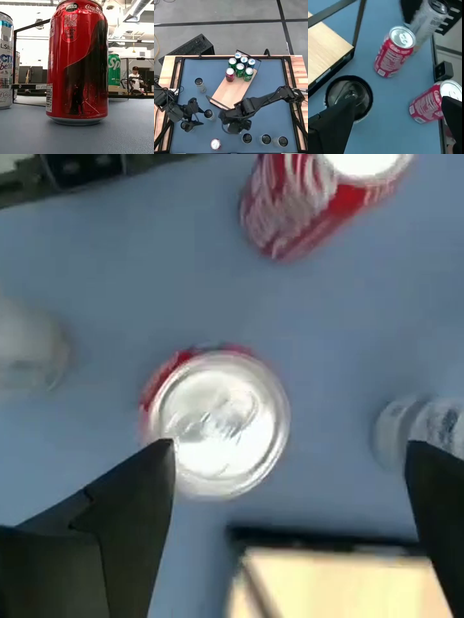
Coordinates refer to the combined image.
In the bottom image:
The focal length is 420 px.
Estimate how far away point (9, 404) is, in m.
0.245
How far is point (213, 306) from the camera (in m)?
0.276
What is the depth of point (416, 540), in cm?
32.0
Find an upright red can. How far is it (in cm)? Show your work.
Pixel: (214, 423)
Endpoints: (175, 356), (259, 483)
Apparent span = √((259 - 175)² + (483 - 356)²) = 152 px
Actual span ≈ 5.8 cm
Distance from the camera = focal length · actual span / apparent span = 420 · 5.8 / 152 = 16.0 cm
